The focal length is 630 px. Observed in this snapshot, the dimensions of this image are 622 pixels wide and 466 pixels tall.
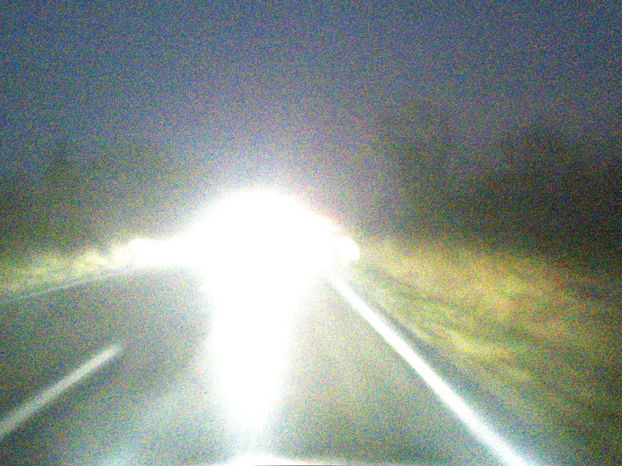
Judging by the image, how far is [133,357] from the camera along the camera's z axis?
7424 millimetres

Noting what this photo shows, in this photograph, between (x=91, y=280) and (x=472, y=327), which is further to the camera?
(x=91, y=280)

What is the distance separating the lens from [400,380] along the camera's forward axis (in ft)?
21.7

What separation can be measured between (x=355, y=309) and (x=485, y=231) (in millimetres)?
6949

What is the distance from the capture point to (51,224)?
2593 cm

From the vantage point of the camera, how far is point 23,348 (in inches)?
316

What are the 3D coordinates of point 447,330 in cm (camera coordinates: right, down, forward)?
(208, 143, 964)

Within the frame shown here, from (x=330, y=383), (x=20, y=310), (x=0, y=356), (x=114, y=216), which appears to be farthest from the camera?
(x=114, y=216)

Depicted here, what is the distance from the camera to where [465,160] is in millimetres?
19219

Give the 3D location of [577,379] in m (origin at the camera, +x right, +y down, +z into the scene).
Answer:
(2.96, 1.56, 7.03)

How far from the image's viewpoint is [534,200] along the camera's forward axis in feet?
44.5

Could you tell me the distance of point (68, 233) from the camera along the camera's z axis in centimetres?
2810

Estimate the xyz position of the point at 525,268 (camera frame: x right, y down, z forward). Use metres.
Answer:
(4.74, 0.75, 13.98)

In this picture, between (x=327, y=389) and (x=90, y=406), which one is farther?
(x=327, y=389)

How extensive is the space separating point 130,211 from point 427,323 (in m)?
35.4

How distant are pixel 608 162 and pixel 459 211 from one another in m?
8.43

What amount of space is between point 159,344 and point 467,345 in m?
4.05

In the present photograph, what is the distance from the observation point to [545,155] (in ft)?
44.7

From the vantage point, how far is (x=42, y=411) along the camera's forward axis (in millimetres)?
5344

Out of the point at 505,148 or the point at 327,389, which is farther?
the point at 505,148

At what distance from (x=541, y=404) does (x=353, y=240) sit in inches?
919

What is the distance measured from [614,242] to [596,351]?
260 centimetres

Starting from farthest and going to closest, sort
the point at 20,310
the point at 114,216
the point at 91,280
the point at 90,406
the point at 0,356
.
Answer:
the point at 114,216 > the point at 91,280 > the point at 20,310 > the point at 0,356 > the point at 90,406
